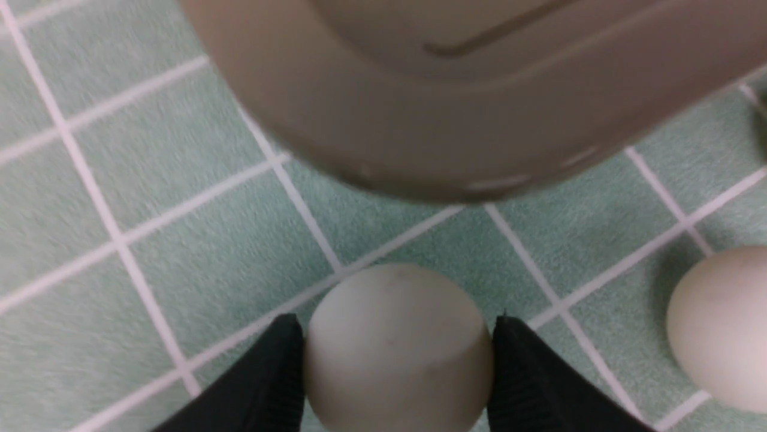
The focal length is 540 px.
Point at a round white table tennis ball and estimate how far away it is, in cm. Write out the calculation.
Pixel: (398, 351)
Edges: (305, 348), (491, 348)
Size in the image = 491 - 305 = 186 px
Actual size ~ 3.7 cm
Depth = focal length * actual size / size in the image = 540 * 3.7 / 186 = 10.7 cm
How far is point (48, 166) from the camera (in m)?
0.155
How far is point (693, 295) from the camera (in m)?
0.132
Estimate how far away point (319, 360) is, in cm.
10.3
